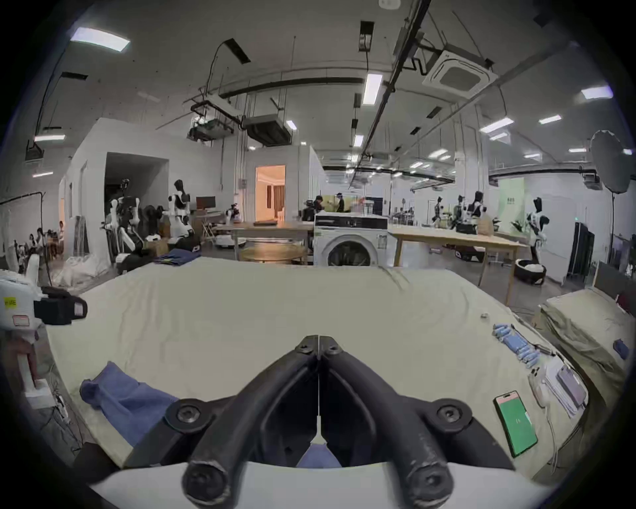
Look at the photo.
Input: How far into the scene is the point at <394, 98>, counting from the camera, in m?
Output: About 4.971m.
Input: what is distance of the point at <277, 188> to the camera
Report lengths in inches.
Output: Looks like 262.8in.
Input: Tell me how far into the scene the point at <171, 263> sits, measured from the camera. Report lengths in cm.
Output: 94.2cm, roughly.
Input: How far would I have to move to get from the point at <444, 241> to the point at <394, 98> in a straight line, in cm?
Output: It's about 693.4cm.
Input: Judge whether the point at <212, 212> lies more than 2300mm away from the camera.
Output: yes
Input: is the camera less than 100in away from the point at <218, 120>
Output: no
